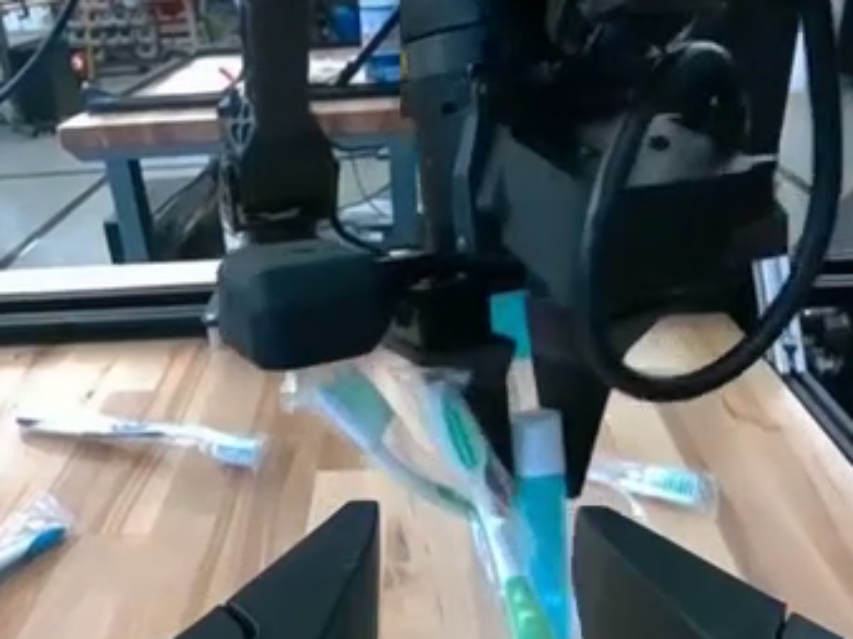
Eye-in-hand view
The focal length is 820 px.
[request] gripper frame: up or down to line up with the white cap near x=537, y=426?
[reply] down
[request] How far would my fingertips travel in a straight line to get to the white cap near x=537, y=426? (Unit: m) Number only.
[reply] 0.166
